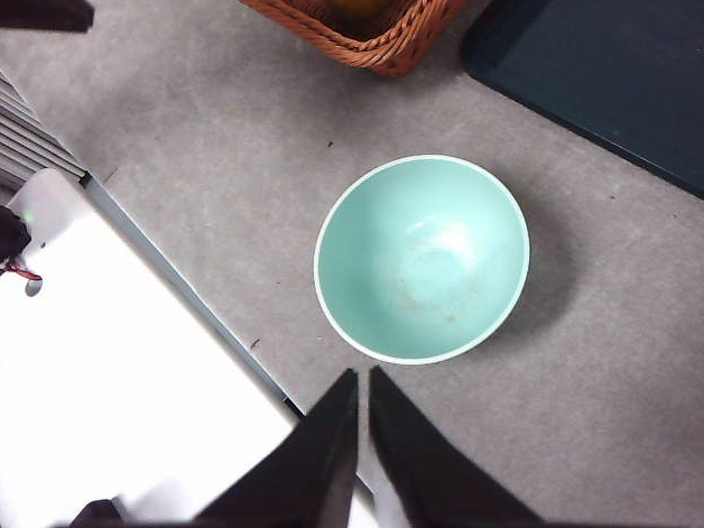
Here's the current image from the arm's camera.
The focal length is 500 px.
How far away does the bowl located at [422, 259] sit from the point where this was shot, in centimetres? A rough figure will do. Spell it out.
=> Thirty-three centimetres.
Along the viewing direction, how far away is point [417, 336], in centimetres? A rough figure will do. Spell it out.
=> Thirty-one centimetres.
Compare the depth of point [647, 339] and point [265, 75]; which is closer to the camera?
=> Point [647, 339].
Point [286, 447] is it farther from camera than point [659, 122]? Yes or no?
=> No.
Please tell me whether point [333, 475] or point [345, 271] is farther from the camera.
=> Point [345, 271].
